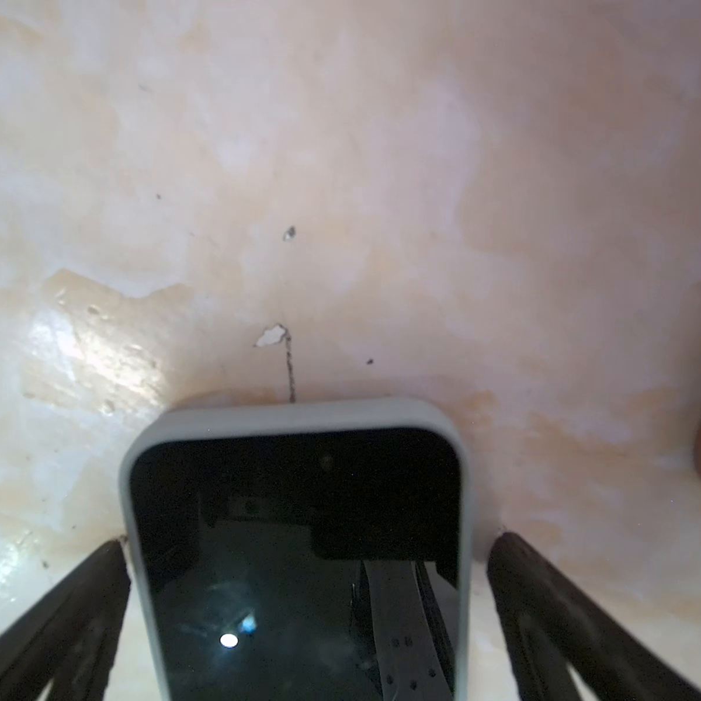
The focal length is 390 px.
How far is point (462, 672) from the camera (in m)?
0.095
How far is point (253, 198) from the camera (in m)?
0.080
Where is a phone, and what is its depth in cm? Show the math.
Location: (299, 512)
Opposite edges: (133, 555), (469, 548)
Size in the image = sqrt((469 - 133)**2 + (555 - 548)**2) = 336 px
Actual size ~ 7.5 cm
Depth = focal length * actual size / size in the image = 390 * 7.5 / 336 = 8.7 cm
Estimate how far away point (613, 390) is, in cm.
8.8
